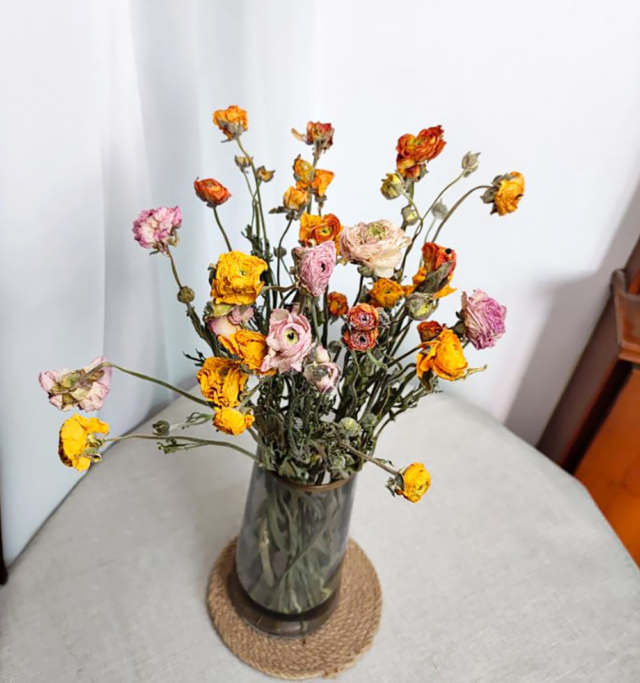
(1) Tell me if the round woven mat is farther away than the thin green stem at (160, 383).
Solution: yes
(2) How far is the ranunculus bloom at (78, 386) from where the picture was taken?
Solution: 0.794 m
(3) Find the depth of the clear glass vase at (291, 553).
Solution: 0.960 m
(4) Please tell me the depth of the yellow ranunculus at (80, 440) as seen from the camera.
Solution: 0.793 m
